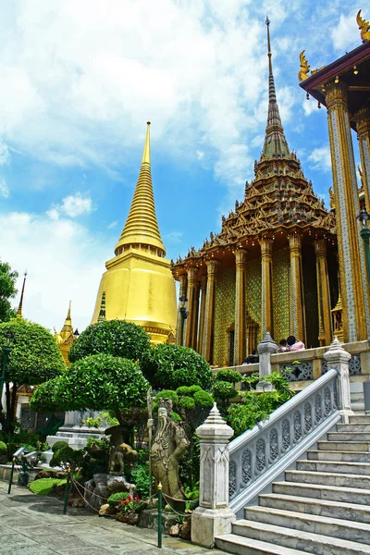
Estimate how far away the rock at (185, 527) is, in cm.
672.7
